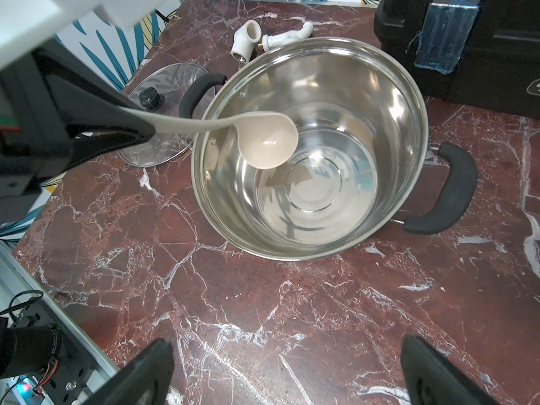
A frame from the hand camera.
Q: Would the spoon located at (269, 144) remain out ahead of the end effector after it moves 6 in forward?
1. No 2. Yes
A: 2
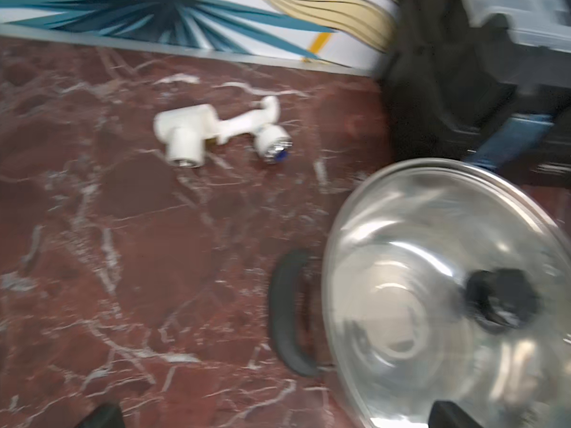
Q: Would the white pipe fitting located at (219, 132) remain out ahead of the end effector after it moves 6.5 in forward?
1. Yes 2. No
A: 1
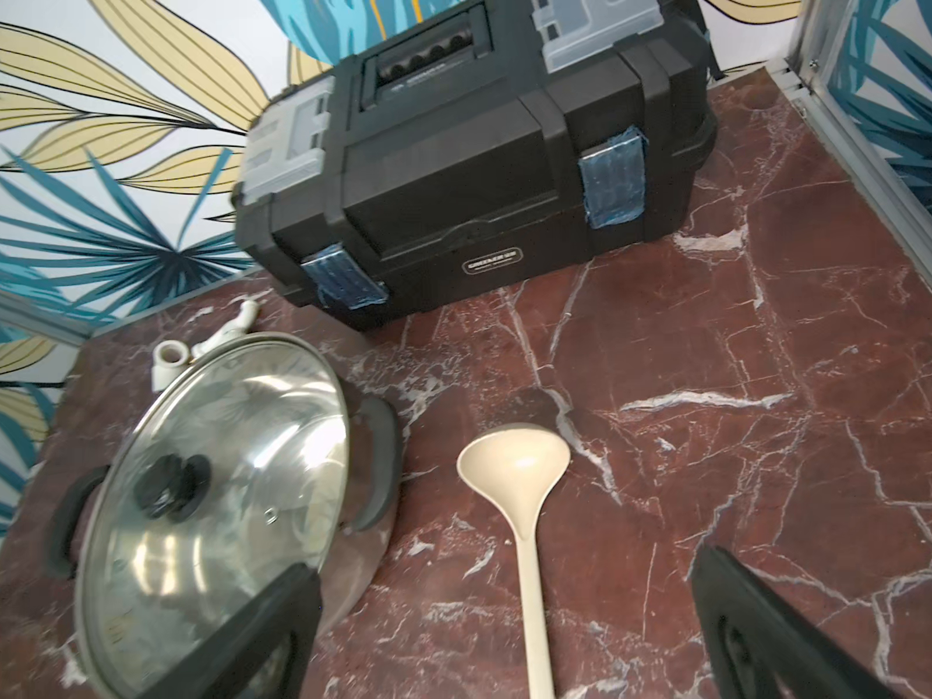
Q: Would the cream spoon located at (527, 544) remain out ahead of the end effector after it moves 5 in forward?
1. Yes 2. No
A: 1
